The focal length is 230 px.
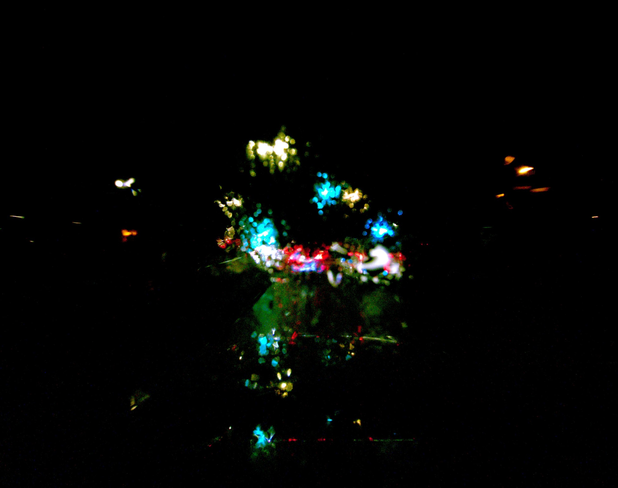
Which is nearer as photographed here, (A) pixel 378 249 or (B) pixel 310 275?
(A) pixel 378 249

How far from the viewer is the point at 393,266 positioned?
8.43 metres

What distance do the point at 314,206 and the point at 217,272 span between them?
152ft

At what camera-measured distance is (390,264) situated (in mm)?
8333

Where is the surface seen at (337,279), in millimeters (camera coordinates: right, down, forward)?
(1366, 1633, 11024)

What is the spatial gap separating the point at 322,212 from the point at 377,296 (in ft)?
166

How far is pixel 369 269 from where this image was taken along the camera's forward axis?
8.36 metres

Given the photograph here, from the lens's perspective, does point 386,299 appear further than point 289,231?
No

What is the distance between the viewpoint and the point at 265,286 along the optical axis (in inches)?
354

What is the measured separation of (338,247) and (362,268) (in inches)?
1785

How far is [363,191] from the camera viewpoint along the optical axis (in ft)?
55.8

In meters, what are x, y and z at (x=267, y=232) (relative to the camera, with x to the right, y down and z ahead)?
(-2.86, -0.79, 16.09)

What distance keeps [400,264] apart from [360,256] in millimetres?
1474

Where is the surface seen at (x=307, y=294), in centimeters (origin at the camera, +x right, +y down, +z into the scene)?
(-6, 218, 1020)

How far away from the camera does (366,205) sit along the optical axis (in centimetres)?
1700

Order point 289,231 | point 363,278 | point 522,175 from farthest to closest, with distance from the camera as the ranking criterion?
point 289,231 > point 522,175 > point 363,278

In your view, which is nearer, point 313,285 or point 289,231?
point 313,285

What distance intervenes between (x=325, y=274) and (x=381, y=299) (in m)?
2.85

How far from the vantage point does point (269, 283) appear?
9.63 metres

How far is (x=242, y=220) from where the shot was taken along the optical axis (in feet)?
107

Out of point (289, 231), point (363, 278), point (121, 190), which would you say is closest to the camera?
point (363, 278)

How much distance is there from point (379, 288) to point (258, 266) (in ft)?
39.5

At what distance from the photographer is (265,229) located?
16.0 metres
